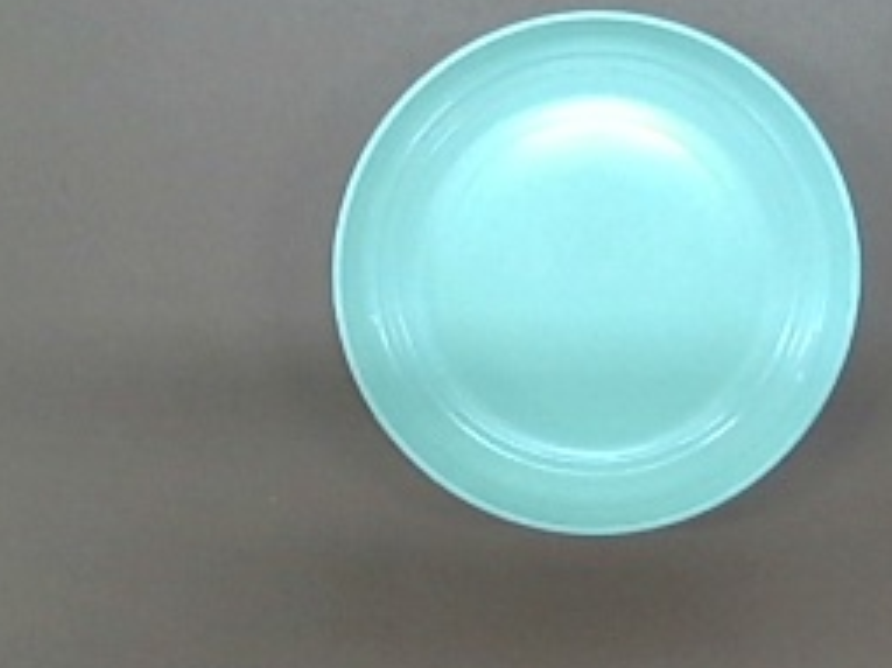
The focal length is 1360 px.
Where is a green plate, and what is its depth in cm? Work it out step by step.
Pixel: (599, 274)
Edges: (411, 88), (782, 459)
Size in pixels = sqrt((782 - 411)^2 + (459 - 88)^2) = 525 px
Actual size ≈ 19.9 cm
Depth = focal length * actual size / size in pixels = 1360 * 19.9 / 525 = 51.6 cm
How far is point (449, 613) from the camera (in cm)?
55.4
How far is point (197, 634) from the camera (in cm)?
55.6
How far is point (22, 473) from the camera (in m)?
0.547
